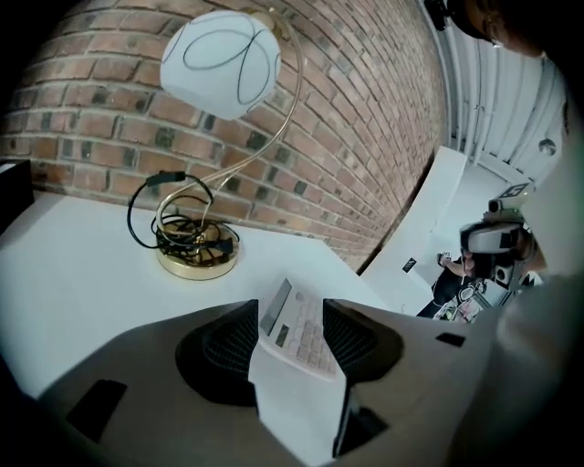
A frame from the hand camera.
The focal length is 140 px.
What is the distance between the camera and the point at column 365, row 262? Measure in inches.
49.2 inches

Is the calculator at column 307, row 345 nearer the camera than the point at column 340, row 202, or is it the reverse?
The calculator at column 307, row 345

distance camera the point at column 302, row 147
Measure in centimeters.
34.7 centimeters

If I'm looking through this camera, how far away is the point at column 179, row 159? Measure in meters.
0.221 meters

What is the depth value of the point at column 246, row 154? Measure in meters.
0.291 meters

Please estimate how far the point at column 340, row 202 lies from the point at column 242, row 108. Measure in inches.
20.3 inches

